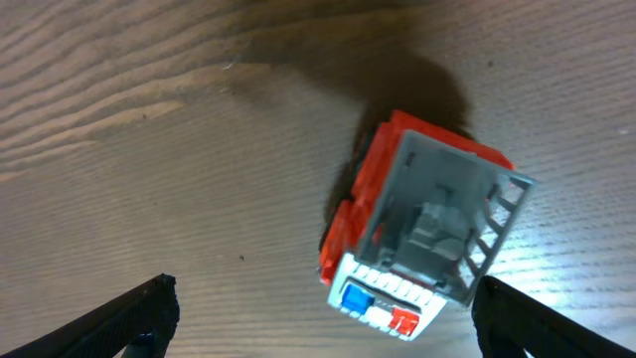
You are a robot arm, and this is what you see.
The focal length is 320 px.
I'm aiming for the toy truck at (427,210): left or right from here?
Right.
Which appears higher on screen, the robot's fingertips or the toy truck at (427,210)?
The toy truck at (427,210).
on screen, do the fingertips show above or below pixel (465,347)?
Above.
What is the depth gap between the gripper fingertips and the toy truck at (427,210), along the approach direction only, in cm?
2.2 cm.
